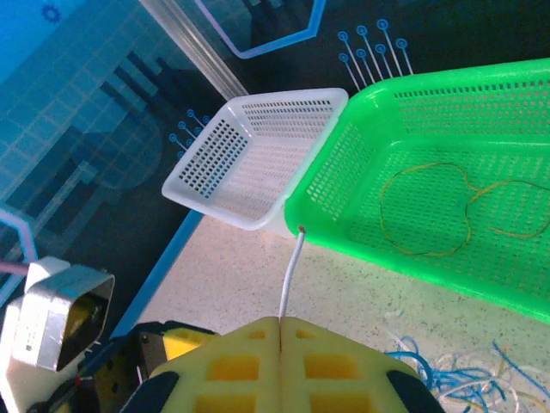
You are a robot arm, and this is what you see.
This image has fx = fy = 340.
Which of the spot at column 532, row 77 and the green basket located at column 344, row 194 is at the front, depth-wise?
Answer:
the spot at column 532, row 77
